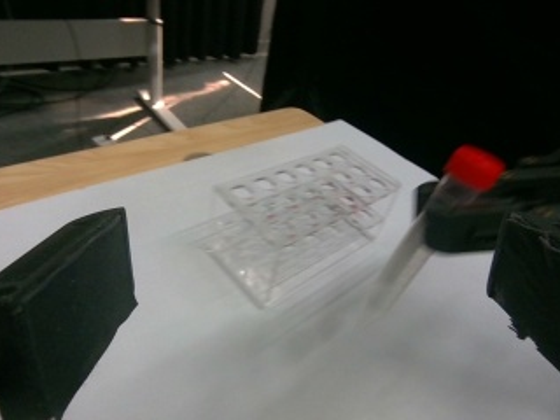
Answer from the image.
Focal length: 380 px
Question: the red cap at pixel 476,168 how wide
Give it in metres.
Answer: 0.021 m

